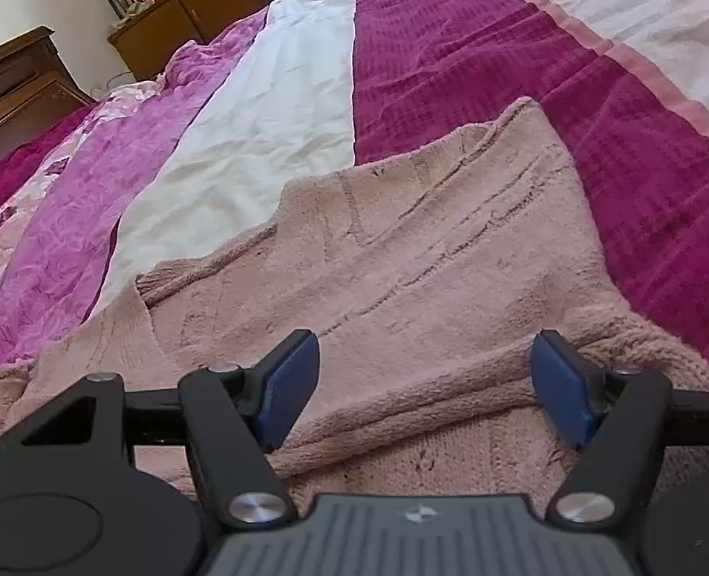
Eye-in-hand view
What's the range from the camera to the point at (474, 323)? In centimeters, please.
Approx. 19.2 cm
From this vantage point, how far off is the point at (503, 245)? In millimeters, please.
Approx. 213 mm
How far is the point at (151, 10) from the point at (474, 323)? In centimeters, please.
Approx. 260.5 cm
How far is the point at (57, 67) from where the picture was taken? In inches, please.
Approx. 72.6 in
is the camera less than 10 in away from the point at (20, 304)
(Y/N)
N
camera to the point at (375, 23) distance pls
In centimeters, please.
Approx. 62.6 cm
